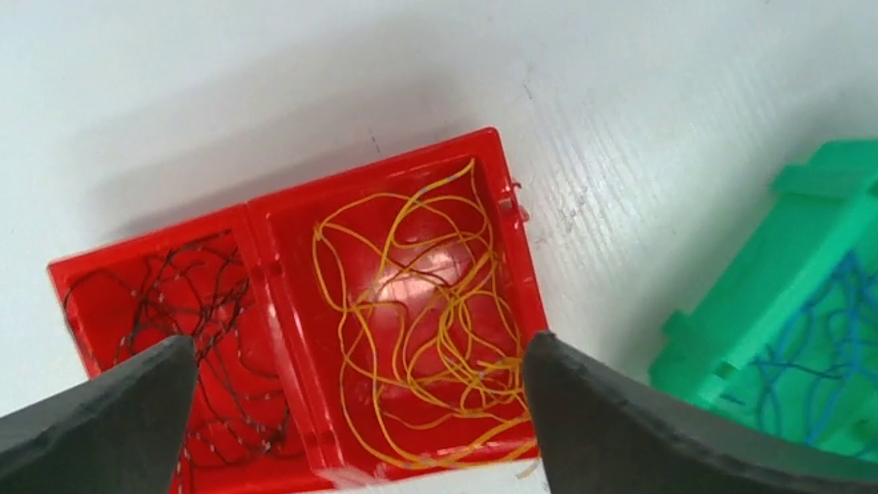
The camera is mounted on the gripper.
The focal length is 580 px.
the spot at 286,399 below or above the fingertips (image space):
Below.
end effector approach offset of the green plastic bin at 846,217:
0.08 metres.
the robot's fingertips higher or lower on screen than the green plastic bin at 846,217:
Lower.
